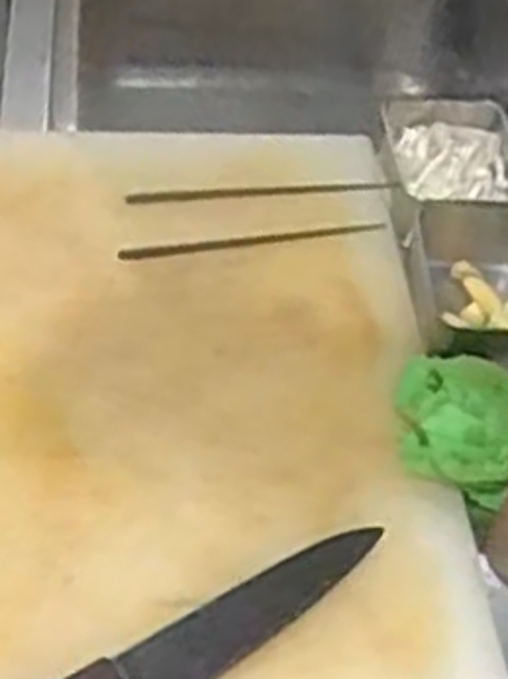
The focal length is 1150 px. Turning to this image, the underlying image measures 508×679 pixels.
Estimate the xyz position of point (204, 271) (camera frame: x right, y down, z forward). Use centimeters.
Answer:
(-3.8, -5.2, 89.3)

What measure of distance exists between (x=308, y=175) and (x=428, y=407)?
0.884 ft

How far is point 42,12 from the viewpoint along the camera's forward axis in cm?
133.7

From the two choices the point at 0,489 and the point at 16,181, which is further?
the point at 16,181

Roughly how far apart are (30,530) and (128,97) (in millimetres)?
954

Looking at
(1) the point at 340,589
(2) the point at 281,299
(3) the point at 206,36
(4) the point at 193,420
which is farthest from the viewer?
(3) the point at 206,36

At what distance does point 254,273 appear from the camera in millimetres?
896

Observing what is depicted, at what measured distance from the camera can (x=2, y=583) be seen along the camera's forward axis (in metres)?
0.67

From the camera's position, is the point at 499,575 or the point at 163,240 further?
the point at 163,240

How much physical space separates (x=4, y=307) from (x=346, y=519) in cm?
28.9

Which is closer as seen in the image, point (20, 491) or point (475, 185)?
point (20, 491)

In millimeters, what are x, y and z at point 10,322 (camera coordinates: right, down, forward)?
(-176, -12, 818)

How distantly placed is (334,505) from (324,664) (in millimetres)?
120

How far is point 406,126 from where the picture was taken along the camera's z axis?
100.8 centimetres

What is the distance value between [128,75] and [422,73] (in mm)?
435

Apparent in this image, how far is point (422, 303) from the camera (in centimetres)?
89.0

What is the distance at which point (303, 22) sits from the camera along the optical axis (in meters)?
1.35

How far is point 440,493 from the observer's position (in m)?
0.77

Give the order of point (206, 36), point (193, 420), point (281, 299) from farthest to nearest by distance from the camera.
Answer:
point (206, 36) → point (281, 299) → point (193, 420)

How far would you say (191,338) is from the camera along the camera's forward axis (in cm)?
84.6

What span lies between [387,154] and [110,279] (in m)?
0.27

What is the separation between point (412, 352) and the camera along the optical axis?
2.805ft

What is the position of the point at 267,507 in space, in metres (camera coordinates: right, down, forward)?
(0.009, 0.109, 0.747)
